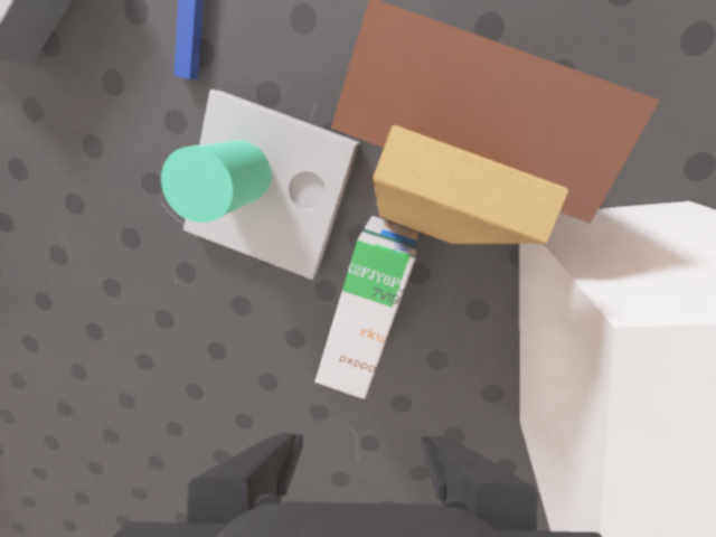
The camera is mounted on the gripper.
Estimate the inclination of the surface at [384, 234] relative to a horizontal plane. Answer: 90 degrees
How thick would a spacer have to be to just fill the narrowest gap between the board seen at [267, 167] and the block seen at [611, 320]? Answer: 9.2 centimeters
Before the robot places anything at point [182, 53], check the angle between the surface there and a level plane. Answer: 0 degrees
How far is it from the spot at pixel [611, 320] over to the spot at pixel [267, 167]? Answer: 17.3 centimeters
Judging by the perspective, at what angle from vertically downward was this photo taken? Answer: 22 degrees
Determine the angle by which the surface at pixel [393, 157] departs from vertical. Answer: 73 degrees
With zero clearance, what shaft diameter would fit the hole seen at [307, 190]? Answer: 2.1 centimeters
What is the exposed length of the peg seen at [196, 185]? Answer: 4.8 centimeters
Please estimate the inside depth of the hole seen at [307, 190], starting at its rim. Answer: 0.4 centimeters
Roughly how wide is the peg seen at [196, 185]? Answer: 3.3 centimeters
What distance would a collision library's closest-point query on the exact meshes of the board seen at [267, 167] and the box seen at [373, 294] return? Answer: 1.9 centimeters
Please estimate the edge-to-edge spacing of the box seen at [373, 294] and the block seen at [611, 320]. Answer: 5.3 centimeters
